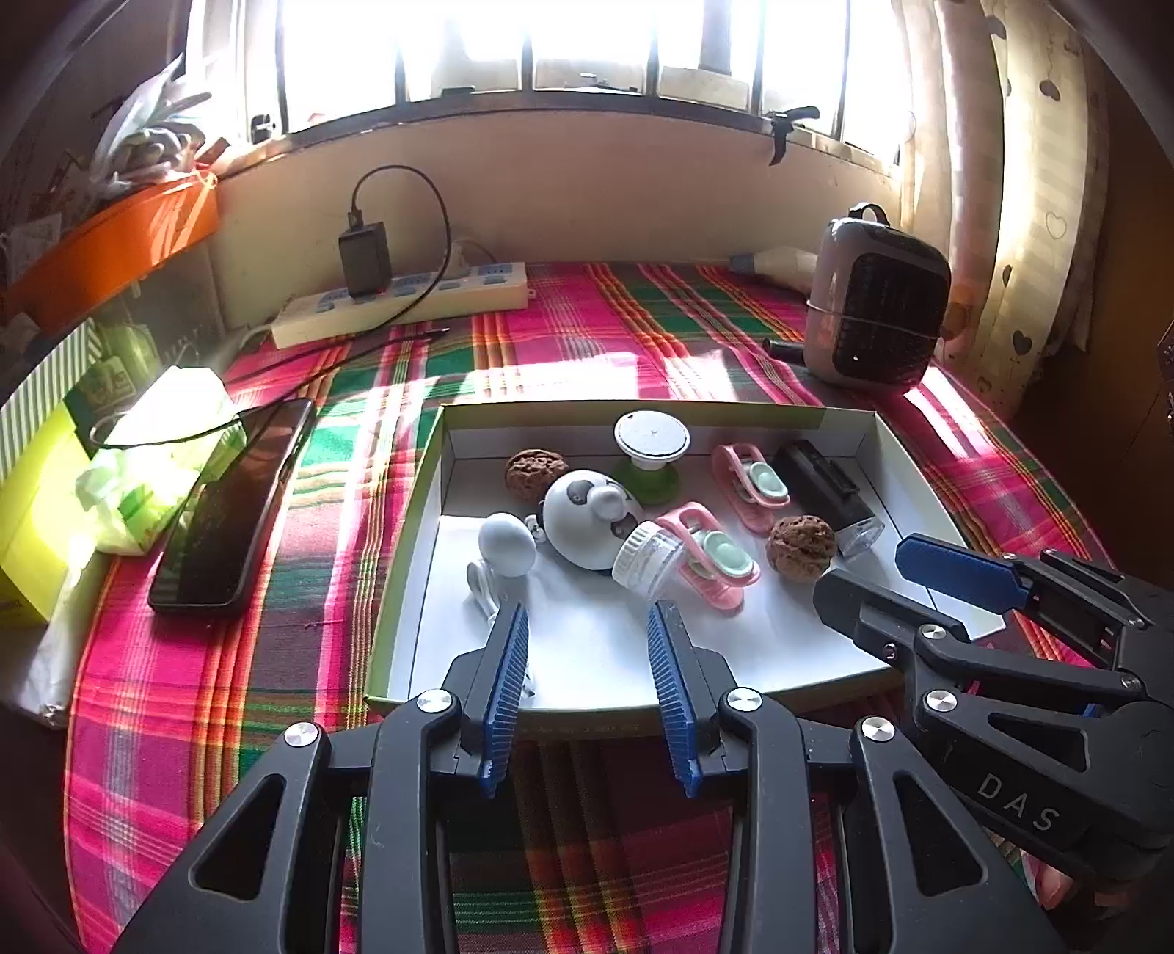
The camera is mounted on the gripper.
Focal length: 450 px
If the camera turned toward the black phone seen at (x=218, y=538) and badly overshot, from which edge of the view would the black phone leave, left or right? Right
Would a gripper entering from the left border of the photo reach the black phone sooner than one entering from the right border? Yes
